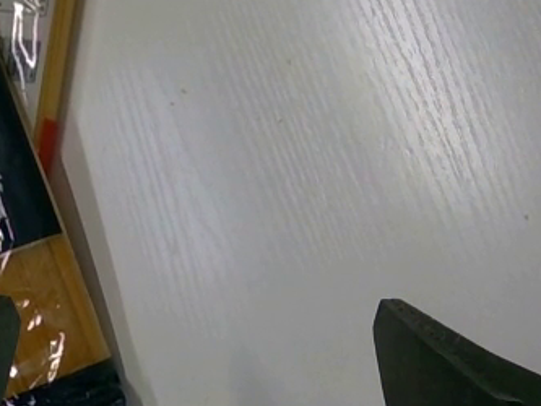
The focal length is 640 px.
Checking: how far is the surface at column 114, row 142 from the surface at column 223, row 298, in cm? They're about 9.1 cm apart.
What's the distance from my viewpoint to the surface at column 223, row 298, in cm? 27.2 cm, roughly.
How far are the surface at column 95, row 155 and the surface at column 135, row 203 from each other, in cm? It comes to 3.3 cm.
